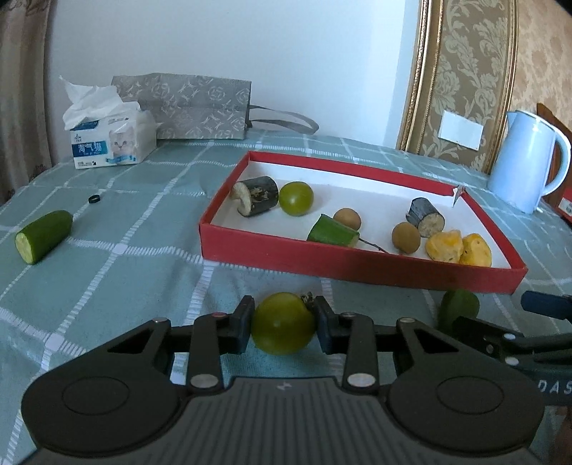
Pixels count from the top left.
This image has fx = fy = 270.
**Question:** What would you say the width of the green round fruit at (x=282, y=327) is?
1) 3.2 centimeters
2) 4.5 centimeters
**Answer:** 1

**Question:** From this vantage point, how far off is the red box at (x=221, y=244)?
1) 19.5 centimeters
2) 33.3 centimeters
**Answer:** 1

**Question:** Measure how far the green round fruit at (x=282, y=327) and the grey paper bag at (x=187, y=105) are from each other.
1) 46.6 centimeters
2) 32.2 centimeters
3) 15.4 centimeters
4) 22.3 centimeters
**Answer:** 1

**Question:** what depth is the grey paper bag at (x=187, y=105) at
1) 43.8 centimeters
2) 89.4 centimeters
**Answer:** 1

